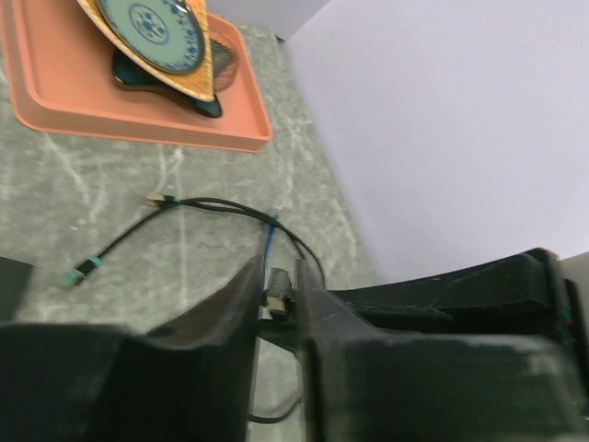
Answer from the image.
Prompt: Looking at this photo, what's the depth of the spot at 96,176 (inches)? Leave out the unit.
Response: 15.9

Prompt: Looking at this photo, what's the depth of the spot at 357,319 (inches)? Leave out the unit.
Response: 3.3

Prompt: Looking at this photo, what's the depth of the spot at 213,201 (inches)? Leave out the unit.
Response: 20.0

Prompt: Looking at this photo, what's the depth of the spot at 349,92 (inches)? Leave out the unit.
Response: 30.0

